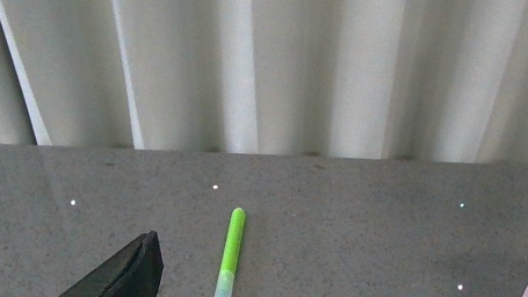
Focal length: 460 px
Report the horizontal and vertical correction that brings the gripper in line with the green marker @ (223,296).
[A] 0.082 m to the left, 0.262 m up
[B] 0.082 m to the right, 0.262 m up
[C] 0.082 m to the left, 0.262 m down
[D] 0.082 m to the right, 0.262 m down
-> C
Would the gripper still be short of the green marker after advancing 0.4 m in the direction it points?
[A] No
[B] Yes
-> A
